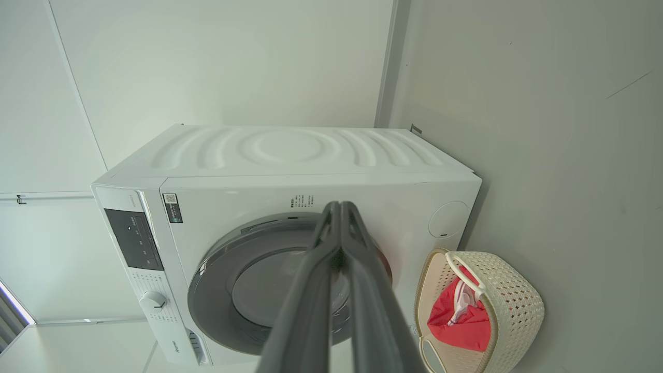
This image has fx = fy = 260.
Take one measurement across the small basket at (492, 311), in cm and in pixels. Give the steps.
True size ~ 29.5 cm
Opposite edges: (415, 311), (544, 311)
Size in the image = 544 - 415 = 129 px
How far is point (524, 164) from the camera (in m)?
0.53
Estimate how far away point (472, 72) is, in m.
0.70
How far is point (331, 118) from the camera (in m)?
1.07
